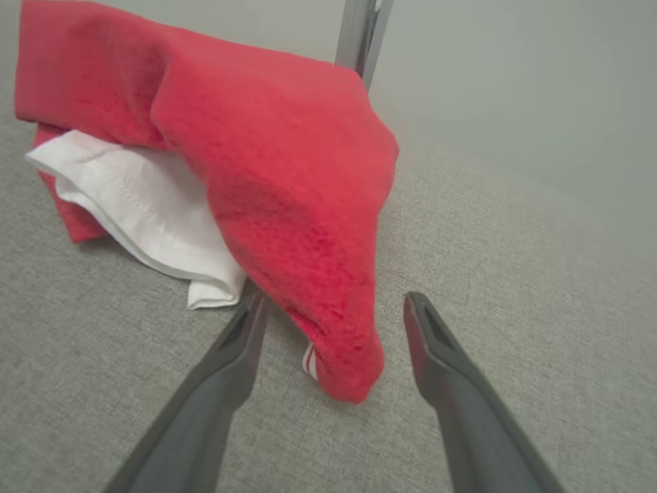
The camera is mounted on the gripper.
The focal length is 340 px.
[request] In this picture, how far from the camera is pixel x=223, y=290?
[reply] 13.2 centimeters
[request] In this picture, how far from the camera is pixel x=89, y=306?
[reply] 12.5 centimeters
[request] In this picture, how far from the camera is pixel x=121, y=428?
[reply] 10.1 centimeters
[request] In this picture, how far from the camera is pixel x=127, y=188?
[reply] 13.0 centimeters
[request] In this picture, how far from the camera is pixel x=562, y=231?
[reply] 23.5 centimeters
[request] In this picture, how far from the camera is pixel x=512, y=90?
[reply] 50.6 centimeters
